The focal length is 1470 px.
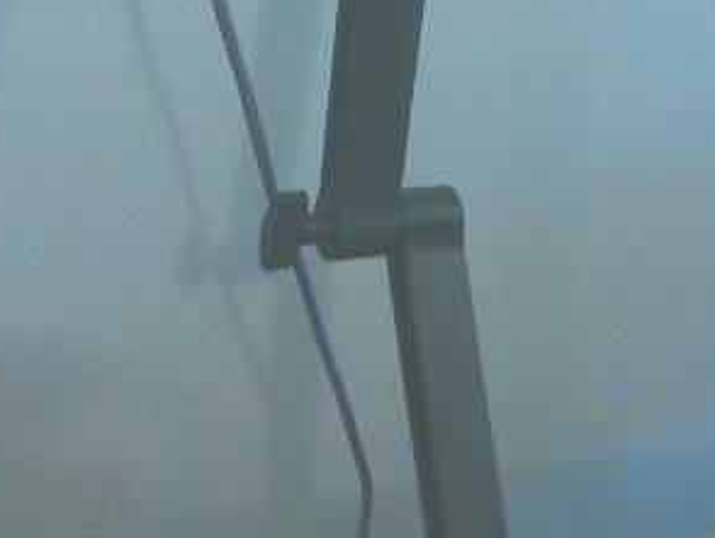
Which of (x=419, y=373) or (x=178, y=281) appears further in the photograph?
(x=178, y=281)

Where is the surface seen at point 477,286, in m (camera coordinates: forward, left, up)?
(0.818, -0.067, -0.009)

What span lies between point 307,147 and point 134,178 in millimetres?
84

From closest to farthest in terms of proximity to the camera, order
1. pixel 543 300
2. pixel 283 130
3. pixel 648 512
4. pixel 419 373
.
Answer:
pixel 419 373 → pixel 283 130 → pixel 543 300 → pixel 648 512

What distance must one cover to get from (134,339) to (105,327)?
19 millimetres

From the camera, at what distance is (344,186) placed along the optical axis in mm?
527

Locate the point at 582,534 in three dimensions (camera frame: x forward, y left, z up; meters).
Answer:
(1.022, -0.154, -0.182)

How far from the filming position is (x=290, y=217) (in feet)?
1.731

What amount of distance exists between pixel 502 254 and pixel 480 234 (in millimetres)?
22

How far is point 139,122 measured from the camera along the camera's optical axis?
663 mm

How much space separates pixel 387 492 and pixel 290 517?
6.3cm

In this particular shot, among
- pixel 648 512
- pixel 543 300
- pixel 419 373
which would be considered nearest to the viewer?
pixel 419 373

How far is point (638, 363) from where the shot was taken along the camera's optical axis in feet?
3.012

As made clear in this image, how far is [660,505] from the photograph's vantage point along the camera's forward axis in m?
1.032

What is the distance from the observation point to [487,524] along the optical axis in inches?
21.05

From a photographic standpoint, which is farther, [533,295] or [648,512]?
[648,512]

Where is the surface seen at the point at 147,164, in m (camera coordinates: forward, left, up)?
(0.680, 0.098, 0.049)

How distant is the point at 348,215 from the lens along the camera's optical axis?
530 mm

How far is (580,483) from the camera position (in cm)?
98.3

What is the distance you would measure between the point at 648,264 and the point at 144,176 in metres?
0.322

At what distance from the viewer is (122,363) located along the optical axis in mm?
756

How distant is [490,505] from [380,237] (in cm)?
10.5

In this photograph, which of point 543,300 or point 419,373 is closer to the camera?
point 419,373
